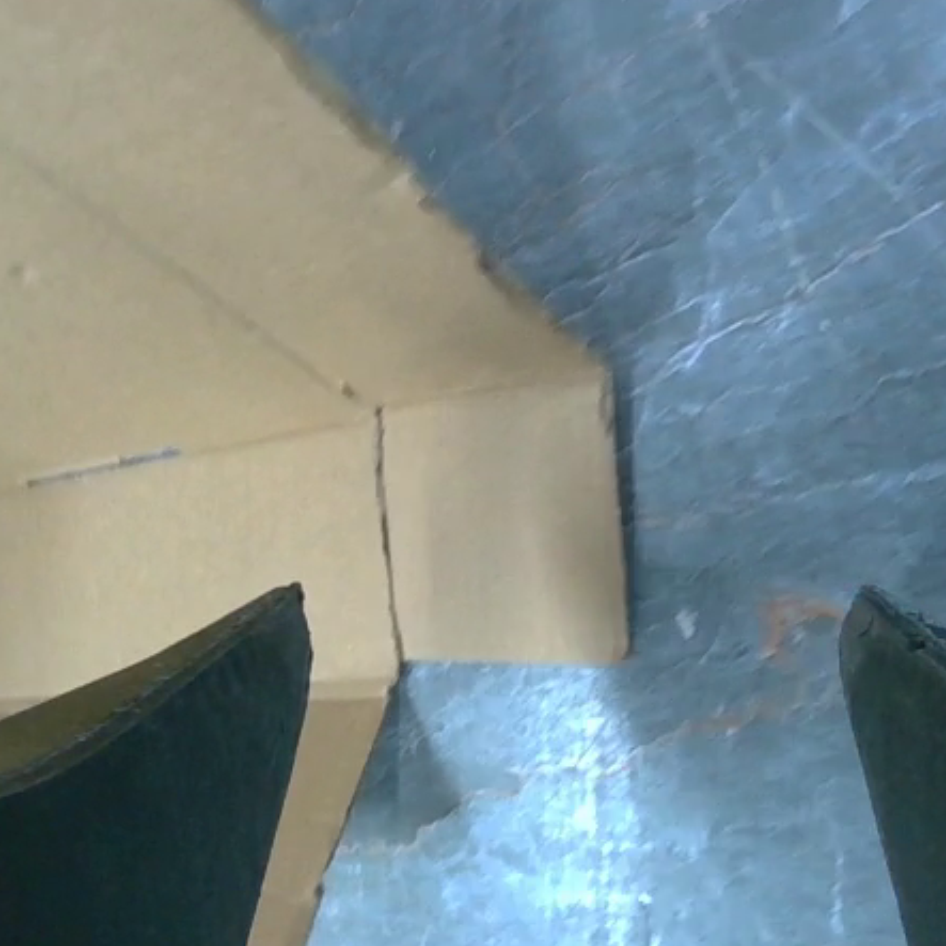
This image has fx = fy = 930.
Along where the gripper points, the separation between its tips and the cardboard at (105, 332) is 2.1 inches.
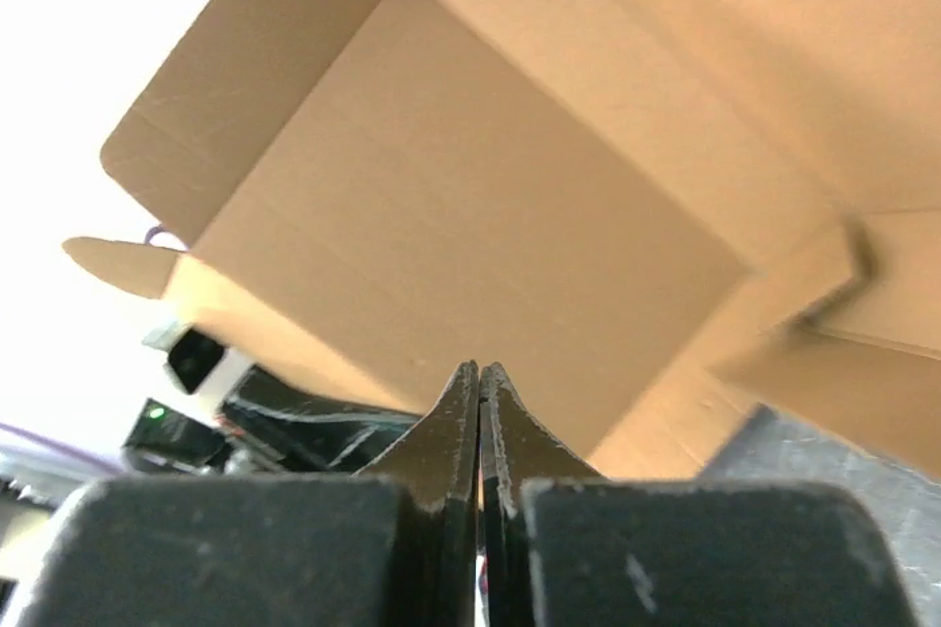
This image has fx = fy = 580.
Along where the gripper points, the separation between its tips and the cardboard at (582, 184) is 7.1 inches.
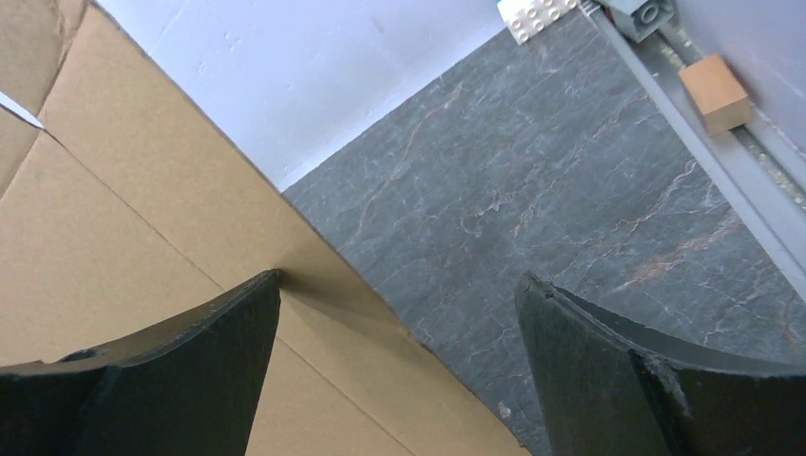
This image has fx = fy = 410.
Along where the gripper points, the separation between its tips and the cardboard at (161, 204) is 0.5 inches.
